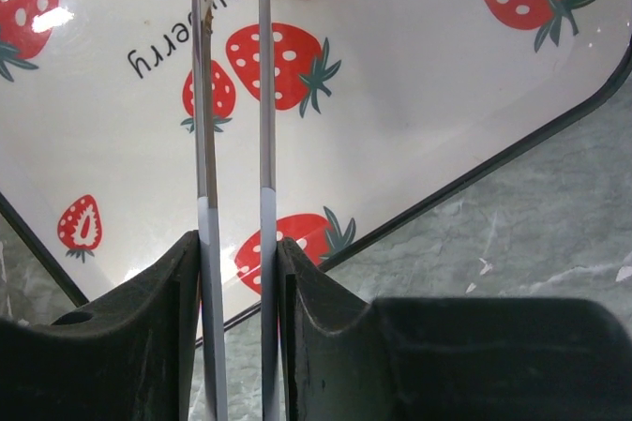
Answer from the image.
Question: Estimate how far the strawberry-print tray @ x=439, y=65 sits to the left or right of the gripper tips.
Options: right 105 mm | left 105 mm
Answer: right 105 mm

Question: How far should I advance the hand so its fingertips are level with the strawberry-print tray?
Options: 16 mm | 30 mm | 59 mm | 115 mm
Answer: 115 mm

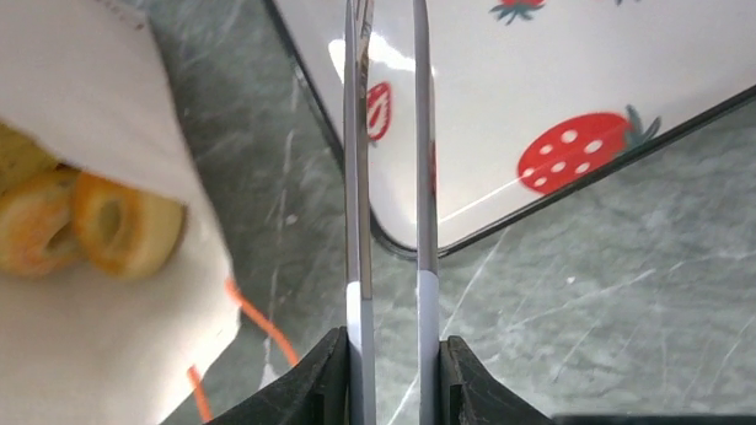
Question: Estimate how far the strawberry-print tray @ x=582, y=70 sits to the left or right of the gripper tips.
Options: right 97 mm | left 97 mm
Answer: right 97 mm

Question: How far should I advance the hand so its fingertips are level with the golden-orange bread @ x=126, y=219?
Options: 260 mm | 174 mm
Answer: 174 mm

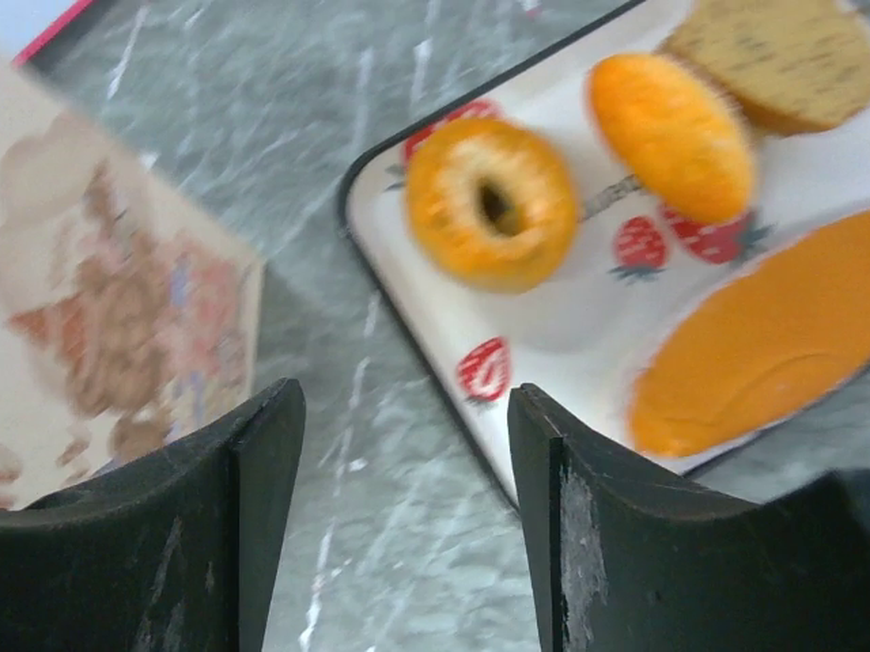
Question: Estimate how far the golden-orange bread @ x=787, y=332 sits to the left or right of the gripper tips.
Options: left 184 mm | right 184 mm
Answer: right 184 mm

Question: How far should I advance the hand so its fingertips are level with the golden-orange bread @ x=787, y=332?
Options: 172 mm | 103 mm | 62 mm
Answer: 103 mm

